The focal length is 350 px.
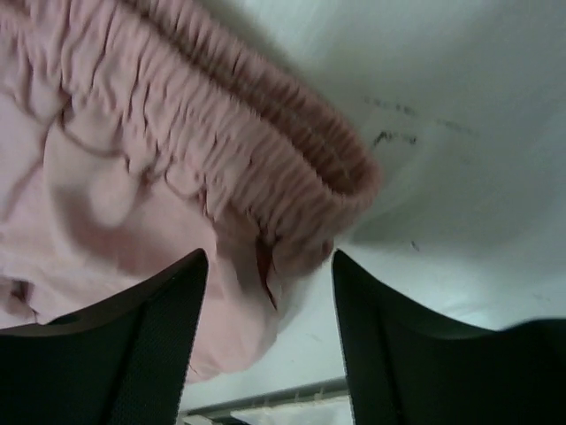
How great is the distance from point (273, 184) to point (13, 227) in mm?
151

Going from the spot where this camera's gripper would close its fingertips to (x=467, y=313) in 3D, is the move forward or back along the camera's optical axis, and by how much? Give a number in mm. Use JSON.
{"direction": "forward", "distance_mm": 23}

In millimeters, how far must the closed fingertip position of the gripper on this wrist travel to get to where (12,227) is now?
134

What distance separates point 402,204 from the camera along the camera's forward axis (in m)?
0.131

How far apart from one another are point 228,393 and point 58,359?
0.496 meters

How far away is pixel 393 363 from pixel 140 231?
123 mm

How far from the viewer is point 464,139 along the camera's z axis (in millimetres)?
104

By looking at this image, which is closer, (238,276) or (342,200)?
(342,200)

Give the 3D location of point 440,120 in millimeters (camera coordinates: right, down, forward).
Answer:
(47, -29, 102)

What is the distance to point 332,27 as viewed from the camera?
92 millimetres

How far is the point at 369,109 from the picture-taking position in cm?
10.6

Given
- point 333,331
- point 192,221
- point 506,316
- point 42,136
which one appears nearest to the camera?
point 42,136

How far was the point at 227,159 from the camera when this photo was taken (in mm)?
104

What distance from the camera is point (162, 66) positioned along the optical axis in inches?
3.63

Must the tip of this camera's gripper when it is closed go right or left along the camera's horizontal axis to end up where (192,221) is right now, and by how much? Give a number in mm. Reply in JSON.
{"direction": "left", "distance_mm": 32}

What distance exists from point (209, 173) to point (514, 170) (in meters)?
0.096

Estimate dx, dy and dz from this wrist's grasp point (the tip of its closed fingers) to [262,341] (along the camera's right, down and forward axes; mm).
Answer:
(-4, 44, 20)

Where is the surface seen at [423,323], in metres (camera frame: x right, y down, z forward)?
(0.030, 0.023, 0.074)

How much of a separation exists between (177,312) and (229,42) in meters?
0.080

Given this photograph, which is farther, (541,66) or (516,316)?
(516,316)

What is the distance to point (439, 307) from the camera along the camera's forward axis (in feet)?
0.576

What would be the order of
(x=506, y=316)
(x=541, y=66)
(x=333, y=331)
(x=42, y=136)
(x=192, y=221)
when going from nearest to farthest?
(x=541, y=66) < (x=42, y=136) < (x=192, y=221) < (x=506, y=316) < (x=333, y=331)

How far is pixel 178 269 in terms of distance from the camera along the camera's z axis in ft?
0.383

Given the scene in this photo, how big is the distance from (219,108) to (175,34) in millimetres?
24

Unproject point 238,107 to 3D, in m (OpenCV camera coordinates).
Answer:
(-0.012, -0.029, 0.093)

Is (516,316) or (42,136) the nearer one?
(42,136)

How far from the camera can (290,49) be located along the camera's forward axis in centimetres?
9.9
